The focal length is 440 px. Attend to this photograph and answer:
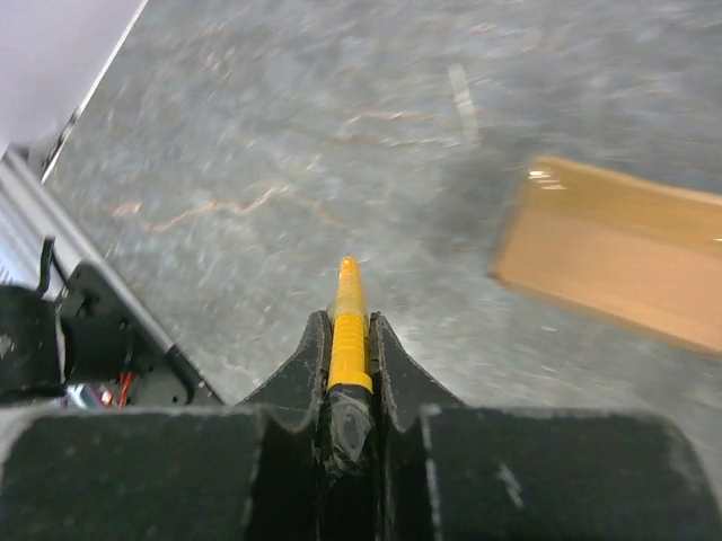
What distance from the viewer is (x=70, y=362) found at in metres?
0.356

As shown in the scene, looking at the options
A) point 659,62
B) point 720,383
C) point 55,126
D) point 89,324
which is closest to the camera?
point 720,383

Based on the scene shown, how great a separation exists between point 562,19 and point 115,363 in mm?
453

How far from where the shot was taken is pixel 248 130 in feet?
1.311

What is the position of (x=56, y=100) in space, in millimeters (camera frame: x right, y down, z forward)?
(-372, -210, 537)

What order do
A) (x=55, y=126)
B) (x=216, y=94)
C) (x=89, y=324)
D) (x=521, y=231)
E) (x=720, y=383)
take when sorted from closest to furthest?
1. (x=521, y=231)
2. (x=720, y=383)
3. (x=89, y=324)
4. (x=216, y=94)
5. (x=55, y=126)

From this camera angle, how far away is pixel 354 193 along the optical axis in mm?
353

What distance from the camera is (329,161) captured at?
0.365 meters

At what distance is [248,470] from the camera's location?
3.7cm

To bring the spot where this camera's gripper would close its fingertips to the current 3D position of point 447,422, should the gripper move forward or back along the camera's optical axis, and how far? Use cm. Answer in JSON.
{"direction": "back", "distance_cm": 11.1}

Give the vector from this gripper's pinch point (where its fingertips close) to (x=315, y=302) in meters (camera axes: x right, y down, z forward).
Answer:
(-0.033, 0.007, 0.207)

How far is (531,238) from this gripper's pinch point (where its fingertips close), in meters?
0.104

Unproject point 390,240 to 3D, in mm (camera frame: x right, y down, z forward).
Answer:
(24, -23, 337)

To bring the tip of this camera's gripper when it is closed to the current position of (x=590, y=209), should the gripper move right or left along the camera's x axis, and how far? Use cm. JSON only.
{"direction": "right", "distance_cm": 10.5}

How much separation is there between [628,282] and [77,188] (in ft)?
1.724

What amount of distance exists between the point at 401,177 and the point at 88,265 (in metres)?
0.334

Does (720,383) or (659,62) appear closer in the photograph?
(720,383)

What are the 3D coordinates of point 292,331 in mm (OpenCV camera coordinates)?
(-54, 50, 361)

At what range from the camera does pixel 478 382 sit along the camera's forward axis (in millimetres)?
303

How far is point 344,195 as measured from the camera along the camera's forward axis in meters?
0.356

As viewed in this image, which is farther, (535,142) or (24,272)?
(24,272)

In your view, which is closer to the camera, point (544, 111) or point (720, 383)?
point (720, 383)

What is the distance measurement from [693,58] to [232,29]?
0.374 m

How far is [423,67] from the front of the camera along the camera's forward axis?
0.342 m

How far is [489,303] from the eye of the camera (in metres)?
0.306

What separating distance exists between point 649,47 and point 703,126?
0.063 meters

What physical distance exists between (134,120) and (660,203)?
471 millimetres
